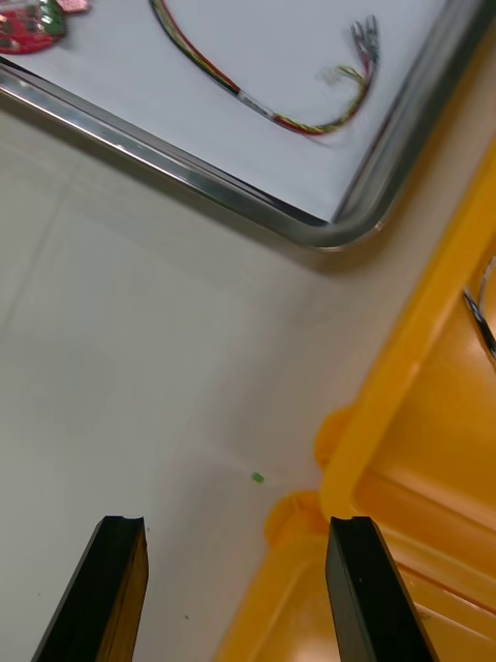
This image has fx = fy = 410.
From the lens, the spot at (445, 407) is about 0.258 m away.
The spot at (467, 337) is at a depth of 0.254 m.
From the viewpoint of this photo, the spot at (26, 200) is 0.256 m away.
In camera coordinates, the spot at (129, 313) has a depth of 0.259 m.
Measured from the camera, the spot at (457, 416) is 0.258 m away.
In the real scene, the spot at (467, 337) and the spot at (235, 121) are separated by 0.197 m, point to point.
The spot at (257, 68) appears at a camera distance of 0.246 m.
